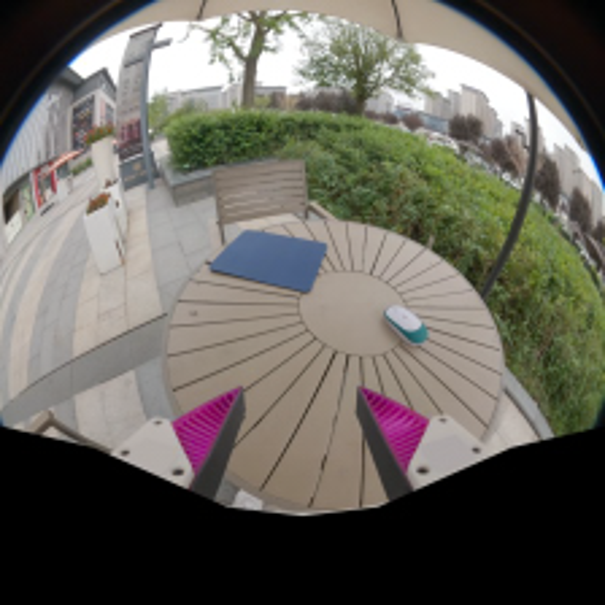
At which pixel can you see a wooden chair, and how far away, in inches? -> column 263, row 190, 41.5 inches
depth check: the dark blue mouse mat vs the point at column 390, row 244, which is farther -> point at column 390, row 244
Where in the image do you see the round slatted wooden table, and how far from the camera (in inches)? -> column 325, row 352, 16.1 inches
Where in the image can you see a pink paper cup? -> pink paper cup not found
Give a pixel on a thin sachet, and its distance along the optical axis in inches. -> thin sachet not visible
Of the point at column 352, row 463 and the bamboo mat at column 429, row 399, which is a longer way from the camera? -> no bamboo mat in this image
